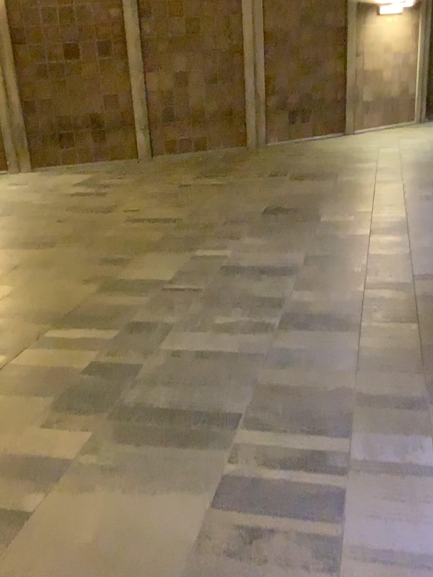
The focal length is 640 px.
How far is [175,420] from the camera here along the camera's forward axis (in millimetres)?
2763

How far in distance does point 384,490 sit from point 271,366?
107 centimetres

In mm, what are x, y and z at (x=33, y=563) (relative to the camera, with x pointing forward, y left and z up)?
(1962, 573, -860)

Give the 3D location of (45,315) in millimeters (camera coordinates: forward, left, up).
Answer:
(4058, 1087, -171)

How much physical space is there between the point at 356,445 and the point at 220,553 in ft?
2.59

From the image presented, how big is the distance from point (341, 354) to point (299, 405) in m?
0.56

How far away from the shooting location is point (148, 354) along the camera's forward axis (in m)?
3.42

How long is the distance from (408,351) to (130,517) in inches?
69.1

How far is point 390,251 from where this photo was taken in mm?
4871

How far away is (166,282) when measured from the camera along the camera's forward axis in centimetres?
453

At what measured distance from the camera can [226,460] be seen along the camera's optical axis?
2.46 m

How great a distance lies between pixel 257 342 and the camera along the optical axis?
3.48 m

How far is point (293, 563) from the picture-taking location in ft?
6.27

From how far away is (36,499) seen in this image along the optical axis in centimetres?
227

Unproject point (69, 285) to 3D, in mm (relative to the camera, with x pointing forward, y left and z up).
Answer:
(4600, 1055, 24)

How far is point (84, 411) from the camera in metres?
2.87
